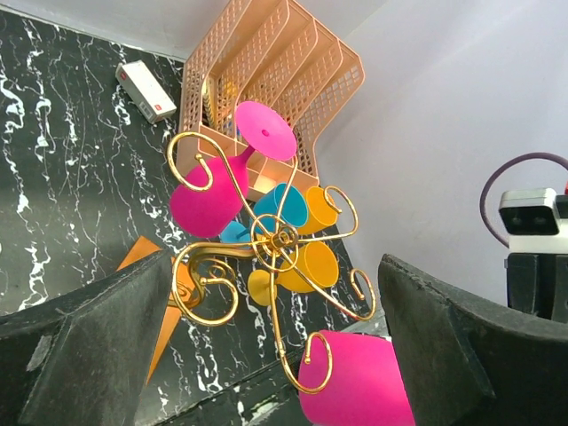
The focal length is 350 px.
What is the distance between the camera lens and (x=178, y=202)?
41.3 cm

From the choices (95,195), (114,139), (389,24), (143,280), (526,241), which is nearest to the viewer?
(143,280)

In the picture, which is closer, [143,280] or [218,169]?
[143,280]

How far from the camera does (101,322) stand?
0.091 metres

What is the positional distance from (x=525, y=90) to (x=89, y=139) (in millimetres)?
824

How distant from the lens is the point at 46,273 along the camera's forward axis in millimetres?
463

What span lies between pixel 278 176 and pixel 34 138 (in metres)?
0.468

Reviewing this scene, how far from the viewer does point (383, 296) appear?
13.9 centimetres

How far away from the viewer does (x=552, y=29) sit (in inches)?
25.50

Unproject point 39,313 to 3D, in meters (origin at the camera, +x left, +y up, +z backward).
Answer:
(0.056, -0.023, -0.081)

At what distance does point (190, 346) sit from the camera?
555 millimetres

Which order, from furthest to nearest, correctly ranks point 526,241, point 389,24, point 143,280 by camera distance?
point 389,24 > point 526,241 > point 143,280

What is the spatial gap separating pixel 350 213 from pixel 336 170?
131mm

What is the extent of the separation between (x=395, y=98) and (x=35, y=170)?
0.785 meters

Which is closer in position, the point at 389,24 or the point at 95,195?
the point at 95,195

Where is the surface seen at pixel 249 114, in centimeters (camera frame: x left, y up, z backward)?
(2.8, 10.1, -35.1)

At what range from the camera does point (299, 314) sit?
0.742 m

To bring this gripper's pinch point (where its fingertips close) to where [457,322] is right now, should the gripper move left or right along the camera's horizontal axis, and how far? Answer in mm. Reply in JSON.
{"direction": "right", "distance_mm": 45}

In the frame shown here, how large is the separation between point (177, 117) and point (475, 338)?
2.453ft

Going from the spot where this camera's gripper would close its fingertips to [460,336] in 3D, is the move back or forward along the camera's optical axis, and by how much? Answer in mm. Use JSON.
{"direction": "back", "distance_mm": 69}

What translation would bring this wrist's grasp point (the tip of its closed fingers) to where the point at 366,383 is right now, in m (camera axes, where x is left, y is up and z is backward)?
(-0.071, -0.112, -0.119)

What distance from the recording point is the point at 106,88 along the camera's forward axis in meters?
0.647

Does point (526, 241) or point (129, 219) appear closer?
point (526, 241)

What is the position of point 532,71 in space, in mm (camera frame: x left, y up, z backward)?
(-498, 281, -670)

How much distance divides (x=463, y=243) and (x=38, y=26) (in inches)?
37.34

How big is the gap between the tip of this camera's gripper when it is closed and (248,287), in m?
0.547

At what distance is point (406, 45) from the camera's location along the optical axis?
851 mm
